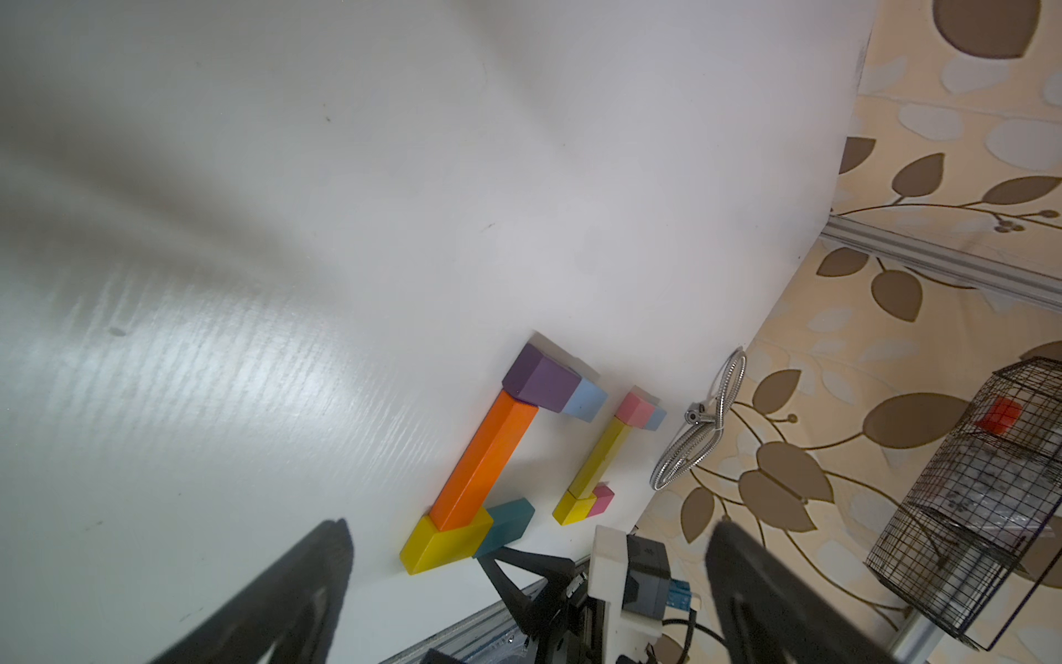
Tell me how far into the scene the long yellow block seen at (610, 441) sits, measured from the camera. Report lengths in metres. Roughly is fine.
0.38
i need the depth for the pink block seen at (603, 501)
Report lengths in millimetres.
455
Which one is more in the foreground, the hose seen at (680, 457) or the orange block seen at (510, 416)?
orange block
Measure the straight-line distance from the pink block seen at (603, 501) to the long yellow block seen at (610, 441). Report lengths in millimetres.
117
